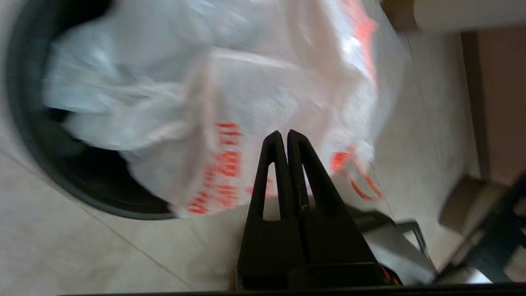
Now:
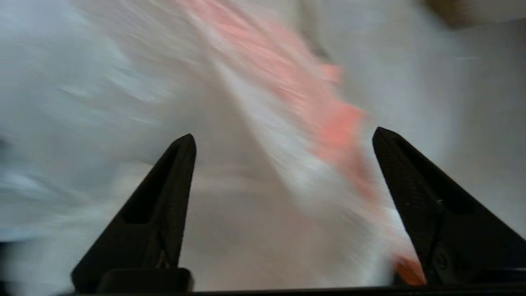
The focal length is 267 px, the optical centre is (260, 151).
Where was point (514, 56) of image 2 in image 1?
[440, 67]
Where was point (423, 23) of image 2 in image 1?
[384, 25]
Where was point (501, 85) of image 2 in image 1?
[429, 88]
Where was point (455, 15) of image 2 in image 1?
[407, 23]
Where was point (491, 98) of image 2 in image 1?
[421, 97]
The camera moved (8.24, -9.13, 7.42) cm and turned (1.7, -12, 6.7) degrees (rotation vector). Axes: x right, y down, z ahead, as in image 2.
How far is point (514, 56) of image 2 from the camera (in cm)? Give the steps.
In image 1: (440, 67)
Lens distortion: too large to triangulate
Depth ≈ 68.1 cm
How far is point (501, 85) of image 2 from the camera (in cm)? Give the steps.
In image 1: (429, 88)
Lens distortion: too large to triangulate
Depth ≈ 68.4 cm
